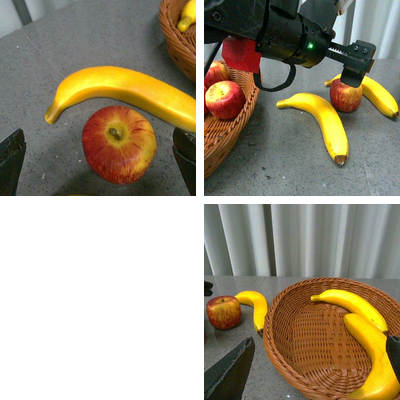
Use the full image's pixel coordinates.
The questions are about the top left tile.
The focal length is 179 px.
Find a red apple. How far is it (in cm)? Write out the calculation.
Location: (119, 143)
Edge pixels: (86, 123), (149, 164)
Size in the image = √((149 − 86)² + (164 − 123)²) = 75 px
Physical size ≈ 6.3 cm
Distance = focal length × physical size / size in the image = 179 × 6.3 / 75 = 15.0 cm
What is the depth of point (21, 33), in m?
0.36
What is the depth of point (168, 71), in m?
0.26
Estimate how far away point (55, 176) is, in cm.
19.5
